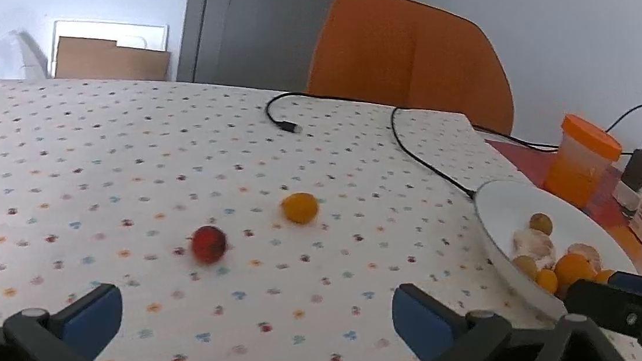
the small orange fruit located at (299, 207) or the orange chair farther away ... the orange chair
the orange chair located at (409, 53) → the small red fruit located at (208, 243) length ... 70 centimeters
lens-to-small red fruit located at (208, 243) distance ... 28 centimeters
